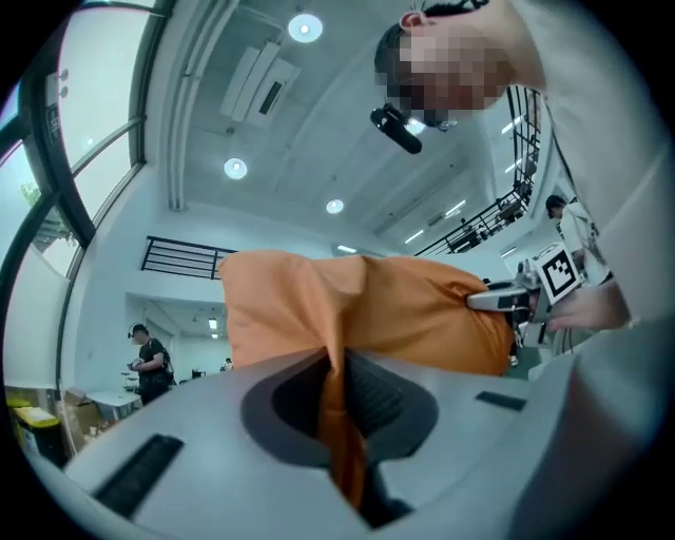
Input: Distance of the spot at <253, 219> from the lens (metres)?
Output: Depth: 4.050 metres.
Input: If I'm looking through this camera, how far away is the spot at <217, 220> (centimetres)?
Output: Roughly 335.8 centimetres from the viewpoint.
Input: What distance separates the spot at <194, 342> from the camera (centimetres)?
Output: About 475.5 centimetres.
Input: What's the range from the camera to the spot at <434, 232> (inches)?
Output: I'd say 308.2 inches.
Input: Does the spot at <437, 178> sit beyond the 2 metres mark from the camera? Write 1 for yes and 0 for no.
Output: 1
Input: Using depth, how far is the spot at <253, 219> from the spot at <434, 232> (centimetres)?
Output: Around 859.8 centimetres.
